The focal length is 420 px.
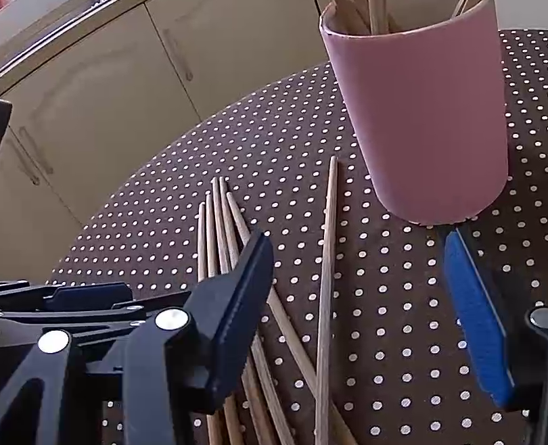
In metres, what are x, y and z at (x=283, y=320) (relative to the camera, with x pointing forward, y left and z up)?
(0.202, -0.003, -0.048)

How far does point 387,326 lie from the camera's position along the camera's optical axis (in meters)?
0.181

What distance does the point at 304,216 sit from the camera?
9.87 inches

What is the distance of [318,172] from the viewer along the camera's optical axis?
0.272 m

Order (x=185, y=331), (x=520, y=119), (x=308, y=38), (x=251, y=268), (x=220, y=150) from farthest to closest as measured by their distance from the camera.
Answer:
1. (x=308, y=38)
2. (x=220, y=150)
3. (x=520, y=119)
4. (x=251, y=268)
5. (x=185, y=331)

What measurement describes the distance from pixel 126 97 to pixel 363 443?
3.088 feet

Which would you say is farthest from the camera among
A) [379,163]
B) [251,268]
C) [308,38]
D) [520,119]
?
[308,38]

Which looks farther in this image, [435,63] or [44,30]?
[44,30]

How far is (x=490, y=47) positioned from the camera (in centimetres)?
14.3

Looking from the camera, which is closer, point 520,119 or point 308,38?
point 520,119

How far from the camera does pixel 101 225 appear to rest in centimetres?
33.2

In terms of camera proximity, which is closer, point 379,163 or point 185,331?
point 185,331

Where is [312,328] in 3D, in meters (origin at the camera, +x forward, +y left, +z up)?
(0.197, -0.017, -0.051)

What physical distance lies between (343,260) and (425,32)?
12.4cm

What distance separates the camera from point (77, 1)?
3.853ft

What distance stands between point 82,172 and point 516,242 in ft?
3.242

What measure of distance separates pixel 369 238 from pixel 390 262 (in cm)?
2.0

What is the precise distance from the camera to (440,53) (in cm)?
13.7

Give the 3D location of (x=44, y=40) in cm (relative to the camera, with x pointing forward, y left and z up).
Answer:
(80.9, 56.5, 38.0)

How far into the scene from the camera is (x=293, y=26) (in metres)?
1.033

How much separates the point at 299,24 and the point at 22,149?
798mm

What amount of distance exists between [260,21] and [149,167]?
77.3 cm

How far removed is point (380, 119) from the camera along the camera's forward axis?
17.1 cm
